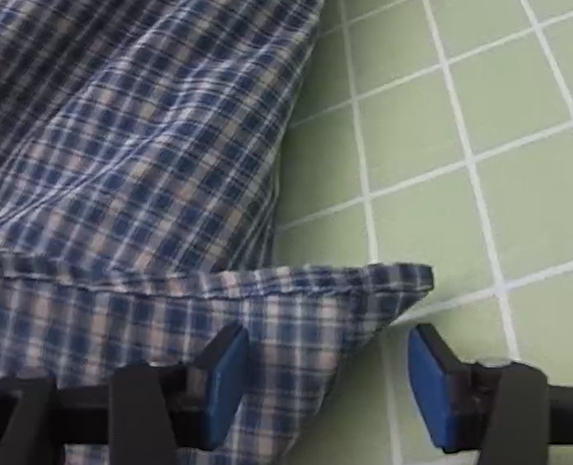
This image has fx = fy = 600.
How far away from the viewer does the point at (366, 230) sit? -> About 222 mm
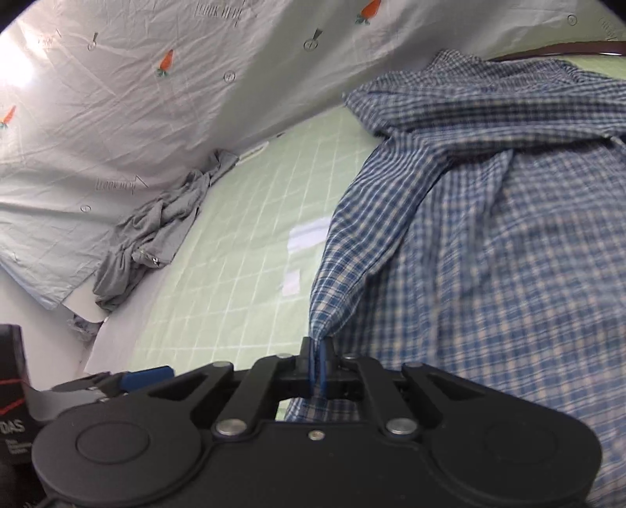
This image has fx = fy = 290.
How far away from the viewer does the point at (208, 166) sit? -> About 675 mm
